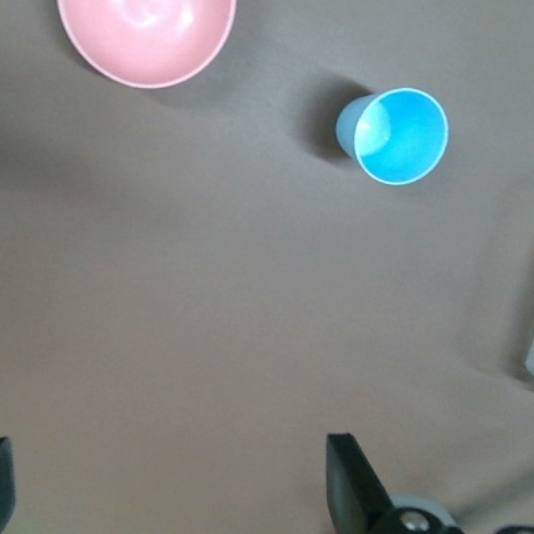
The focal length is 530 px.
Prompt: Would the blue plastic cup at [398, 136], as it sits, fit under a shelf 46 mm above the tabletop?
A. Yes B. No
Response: B

